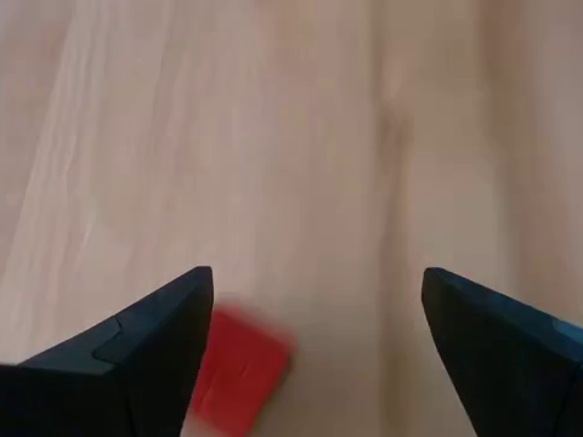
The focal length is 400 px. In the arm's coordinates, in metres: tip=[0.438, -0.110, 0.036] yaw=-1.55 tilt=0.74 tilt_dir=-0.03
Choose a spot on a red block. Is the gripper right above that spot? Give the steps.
Red block: at (247, 352)
Spot straight below the gripper: (305, 313)
Error right in the picture ≈ -0.020 m
Error up in the picture ≈ -0.014 m
Picture right, in the arm's axes = (cos(yaw), sin(yaw)) = (cos(-1.55), sin(-1.55)) = (0.021, -1.000)
Picture up, in the arm's axes = (-sin(yaw), cos(yaw)) = (1.000, 0.021)
Move = error right × picture right + error up × picture up = -0.020 × (0.021, -1.000) + (-0.014) × (1.000, 0.021) = (-0.014, 0.020) m
New position = tip + move = (0.438, -0.110) + (-0.014, 0.020) = (0.424, -0.090) m
Distance to move = √((-0.014)² + 0.020²) = 0.024 m
Lined up (within 0.02 m)? 0.024 ≥ 0.02, so no
